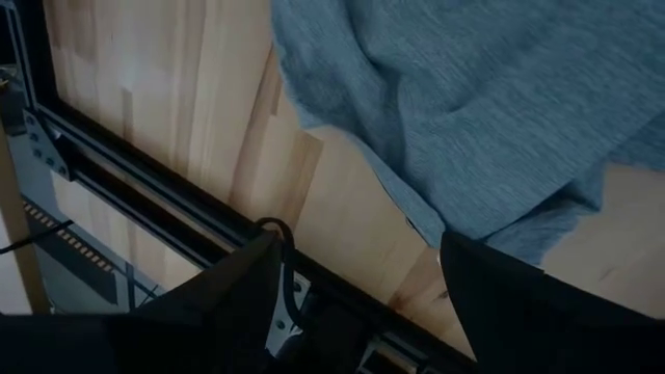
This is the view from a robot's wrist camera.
(1) wrist view, fingers at the grey cloth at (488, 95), up or down?
Solution: Up
(2) Left or right: where is the grey cloth relative to the jaws?
Solution: Right
(3) How far is the grey cloth in front of your fingers, counting only the gripper's forward direction?
Solution: Approximately 8.1 cm
